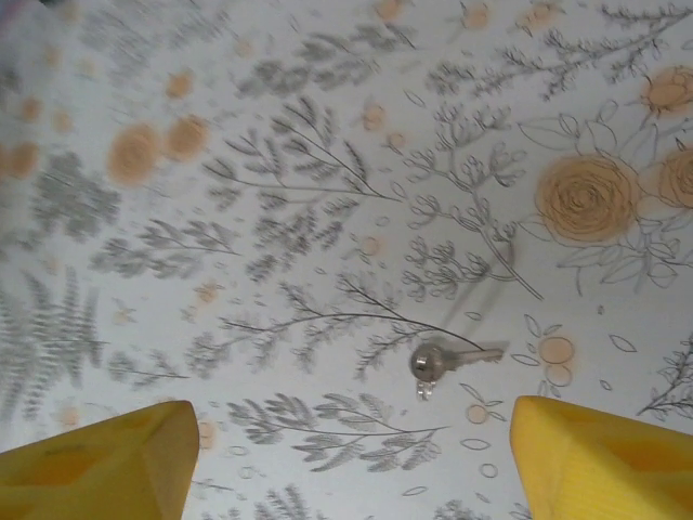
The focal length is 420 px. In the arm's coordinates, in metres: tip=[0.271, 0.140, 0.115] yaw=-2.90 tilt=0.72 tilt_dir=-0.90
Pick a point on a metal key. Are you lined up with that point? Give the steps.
Metal key: pixel (429, 363)
Going straight down, the gripper lands at: (432, 383)
Offset right in the picture ≈ -0.001 m
Offset up in the picture ≈ 0.008 m
Picture right, in the arm's axes = (cos(yaw), sin(yaw)) = (cos(-2.90), sin(-2.90)) = (-0.971, -0.239)
Picture up, in the arm's axes = (-sin(yaw), cos(yaw)) = (0.239, -0.971)
Move = offset right · picture right + offset up · picture up = -0.001 · (-0.971, -0.239) + 0.008 · (0.239, -0.971) = (0.003, -0.008) m
Target = tip + move = (0.271, 0.140) + (0.003, -0.008) = (0.274, 0.132) m
Distance to move = √(0.003² + (-0.008)²) = 0.009 m
Lined up (within 0.02 m)? 0.009 < 0.02, so yes
